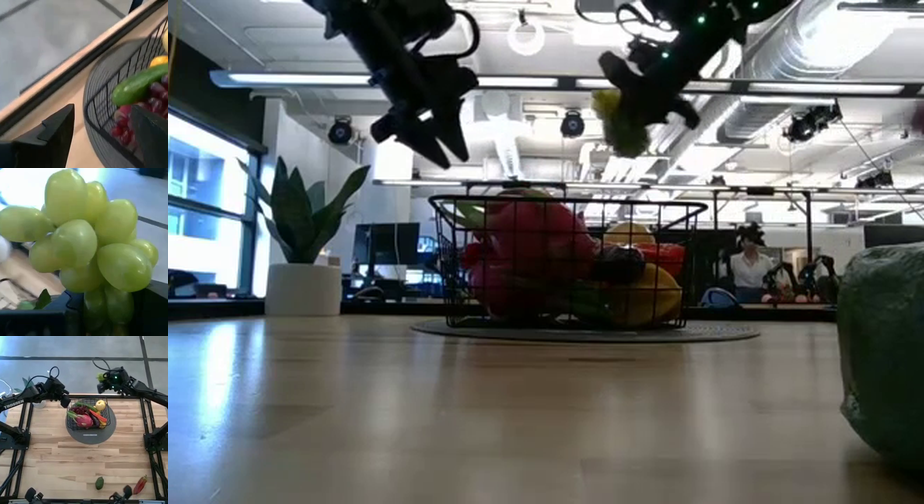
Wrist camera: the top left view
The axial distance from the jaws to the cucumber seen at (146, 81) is 11.9 centimeters.
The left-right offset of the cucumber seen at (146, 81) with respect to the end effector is 7.2 centimeters right.
